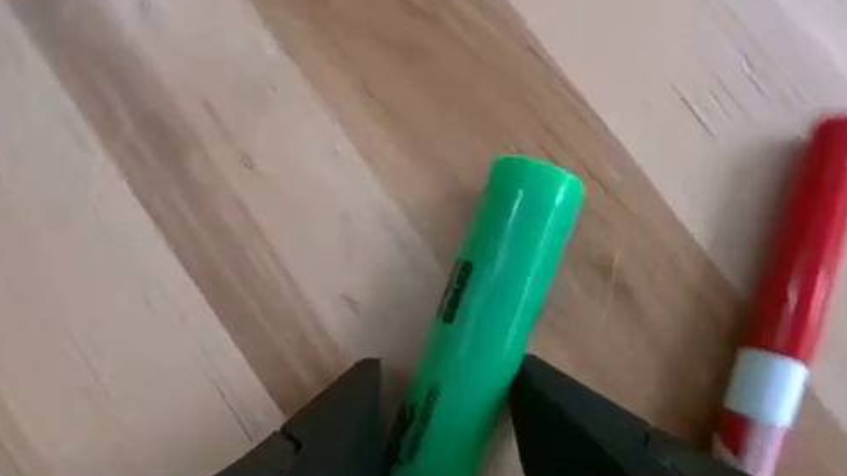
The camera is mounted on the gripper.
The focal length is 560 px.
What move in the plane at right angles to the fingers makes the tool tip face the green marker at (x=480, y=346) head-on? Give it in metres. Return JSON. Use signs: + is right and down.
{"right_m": 0.002, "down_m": -0.017}

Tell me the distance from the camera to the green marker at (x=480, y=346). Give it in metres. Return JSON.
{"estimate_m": 0.086}

